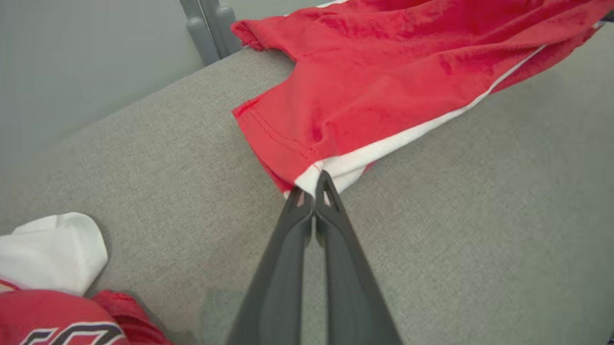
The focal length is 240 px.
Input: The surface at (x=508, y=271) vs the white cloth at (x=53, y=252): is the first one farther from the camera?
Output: yes
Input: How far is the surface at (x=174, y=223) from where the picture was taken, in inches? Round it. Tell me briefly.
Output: Approximately 8in.
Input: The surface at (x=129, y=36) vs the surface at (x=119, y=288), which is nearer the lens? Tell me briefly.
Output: The surface at (x=119, y=288), by the look of it.
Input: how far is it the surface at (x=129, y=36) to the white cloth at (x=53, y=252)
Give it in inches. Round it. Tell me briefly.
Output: Close to 16in.
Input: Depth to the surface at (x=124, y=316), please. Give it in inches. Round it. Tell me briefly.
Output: I'd say 6in.
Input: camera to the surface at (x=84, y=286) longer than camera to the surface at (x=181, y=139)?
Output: no
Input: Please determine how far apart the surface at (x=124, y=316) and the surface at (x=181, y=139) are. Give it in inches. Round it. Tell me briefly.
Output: ~6in
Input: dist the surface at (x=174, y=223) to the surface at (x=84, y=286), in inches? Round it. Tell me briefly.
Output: Approximately 3in.
